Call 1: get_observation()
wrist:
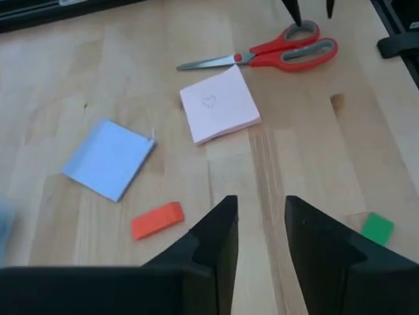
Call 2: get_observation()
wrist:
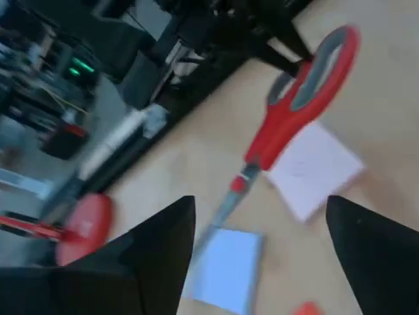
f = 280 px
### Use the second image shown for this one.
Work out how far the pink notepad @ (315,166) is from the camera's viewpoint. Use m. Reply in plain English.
Roughly 0.256 meters.

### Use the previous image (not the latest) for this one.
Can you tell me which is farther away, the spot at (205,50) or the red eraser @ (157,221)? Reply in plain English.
Probably the spot at (205,50).

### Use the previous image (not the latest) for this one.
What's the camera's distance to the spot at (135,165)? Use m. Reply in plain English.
I'd estimate 0.312 meters.

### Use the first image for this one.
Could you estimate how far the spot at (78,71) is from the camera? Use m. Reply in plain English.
Roughly 0.411 meters.

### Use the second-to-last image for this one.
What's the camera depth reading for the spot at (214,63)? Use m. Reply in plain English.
0.356 meters from the camera.

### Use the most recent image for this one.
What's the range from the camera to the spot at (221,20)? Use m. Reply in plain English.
Roughly 0.171 meters from the viewpoint.

